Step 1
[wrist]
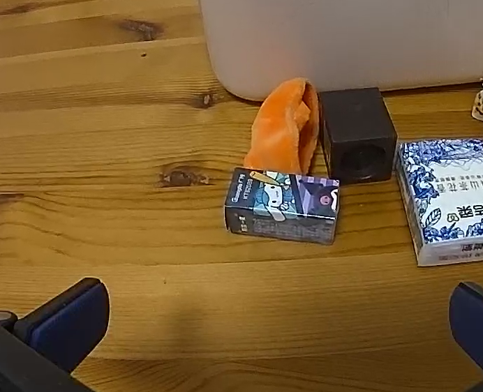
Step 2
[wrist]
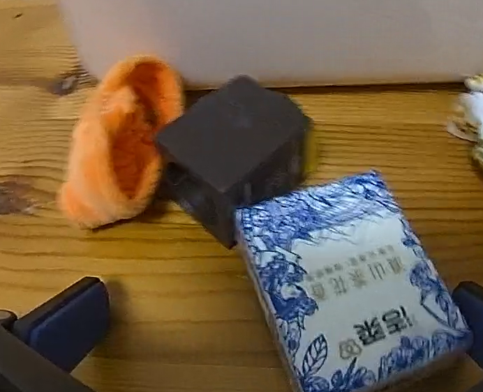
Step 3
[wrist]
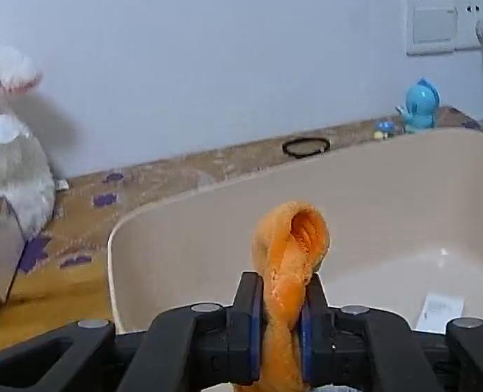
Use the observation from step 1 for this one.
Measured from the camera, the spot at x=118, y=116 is 12.3 inches away.
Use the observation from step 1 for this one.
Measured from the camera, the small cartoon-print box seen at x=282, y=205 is 8.9 inches away.
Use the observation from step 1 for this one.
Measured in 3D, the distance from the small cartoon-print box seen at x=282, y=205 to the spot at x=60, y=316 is 5.0 inches.
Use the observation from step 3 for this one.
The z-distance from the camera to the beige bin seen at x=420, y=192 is 15.8 inches.
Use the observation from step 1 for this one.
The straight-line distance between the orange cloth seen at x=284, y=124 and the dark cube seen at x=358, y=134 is 1.4 inches.
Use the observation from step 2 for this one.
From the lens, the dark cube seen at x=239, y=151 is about 5.9 inches away.
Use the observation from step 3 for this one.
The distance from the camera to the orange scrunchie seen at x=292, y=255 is 5.2 inches.
